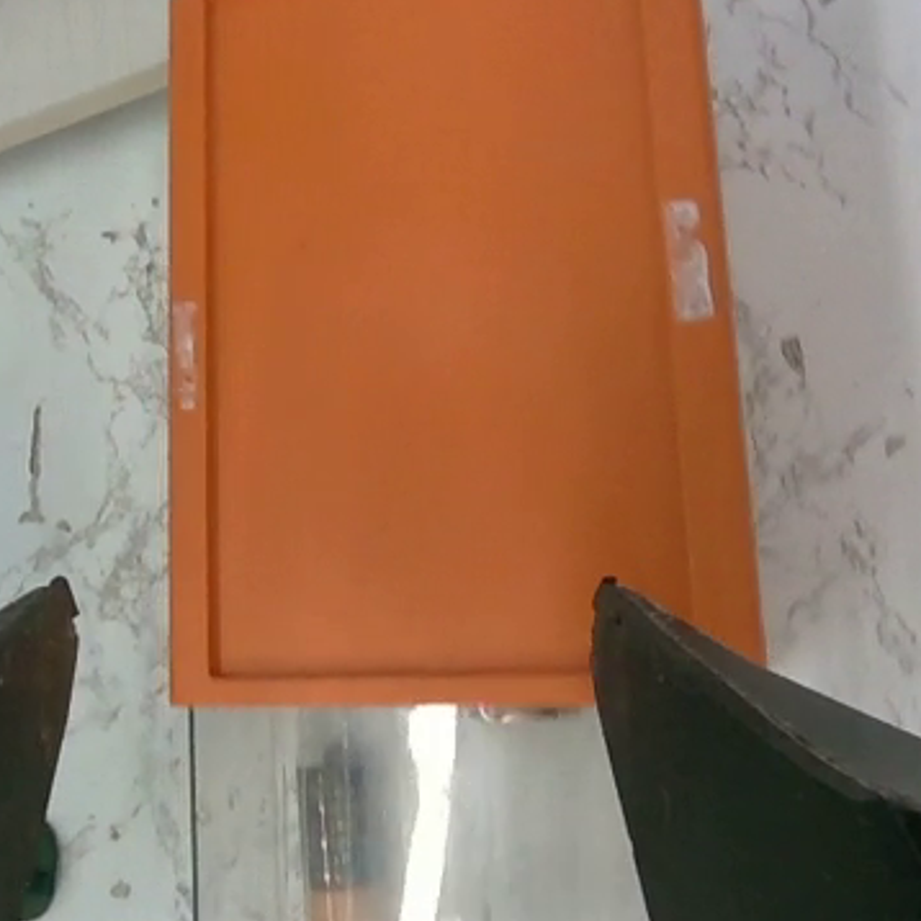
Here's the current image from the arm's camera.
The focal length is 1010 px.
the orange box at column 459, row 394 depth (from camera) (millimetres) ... 276
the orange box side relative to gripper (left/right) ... right
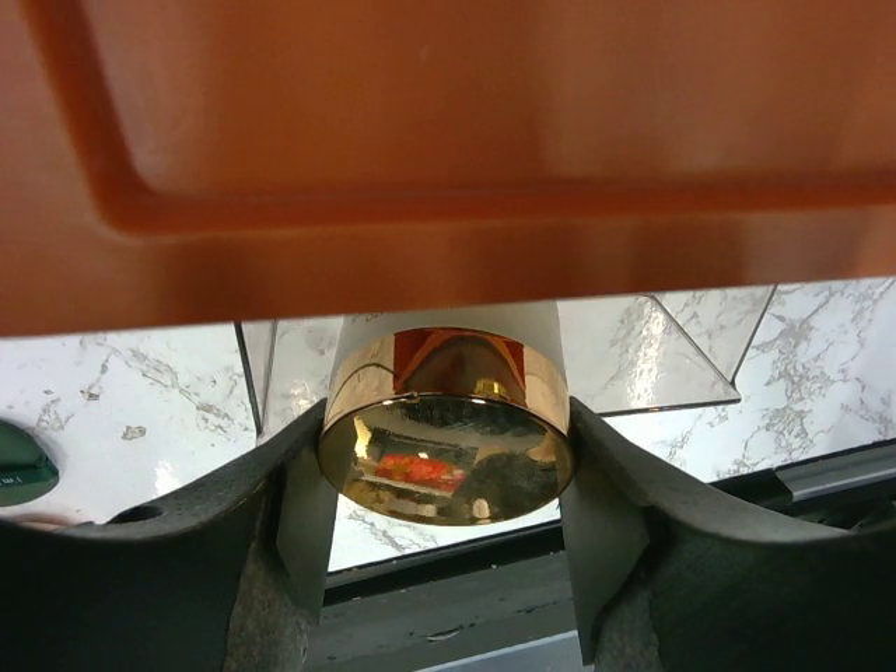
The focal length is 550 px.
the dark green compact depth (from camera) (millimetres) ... 224
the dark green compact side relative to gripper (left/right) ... left
